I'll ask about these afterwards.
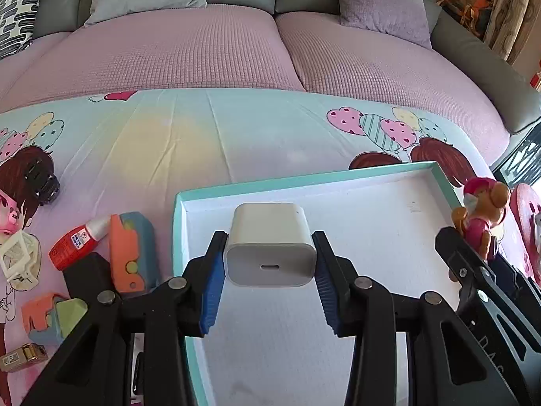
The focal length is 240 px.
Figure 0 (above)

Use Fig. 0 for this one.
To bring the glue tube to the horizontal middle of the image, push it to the right.
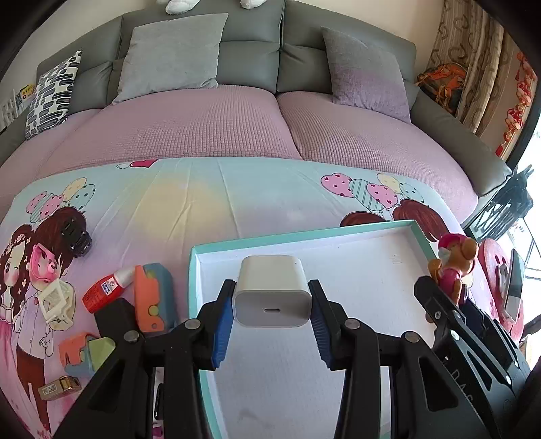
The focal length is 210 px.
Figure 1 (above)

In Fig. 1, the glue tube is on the left.
